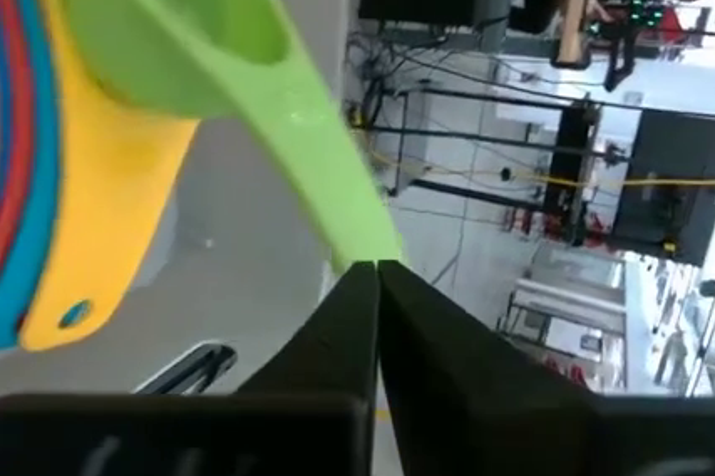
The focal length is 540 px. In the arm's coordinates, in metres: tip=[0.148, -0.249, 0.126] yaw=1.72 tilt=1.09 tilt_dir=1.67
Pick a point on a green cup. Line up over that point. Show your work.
Green cup: pixel (178, 20)
Spot straight below the gripper: (122, 209)
Offset right in the picture ~ 0.002 m
Offset up in the picture ~ 0.047 m
Picture right, in the arm's axes = (cos(yaw), sin(yaw)) = (cos(1.72), sin(1.72)) = (-0.149, 0.989)
Picture up, in the arm's axes = (-sin(yaw), cos(yaw)) = (-0.989, -0.149)
Move = offset right * picture right + offset up * picture up = 0.002 * (-0.149, 0.989) + 0.047 * (-0.989, -0.149) = (-0.047, -0.005) m
Goal = tip + move = (0.148, -0.249) + (-0.047, -0.005) = (0.101, -0.254) m
Distance to move = sqrt((-0.047)**2 + (-0.005)**2) = 0.047 m
Lined up before the move (within 0.02 m)? 0.047 >= 0.02, so no
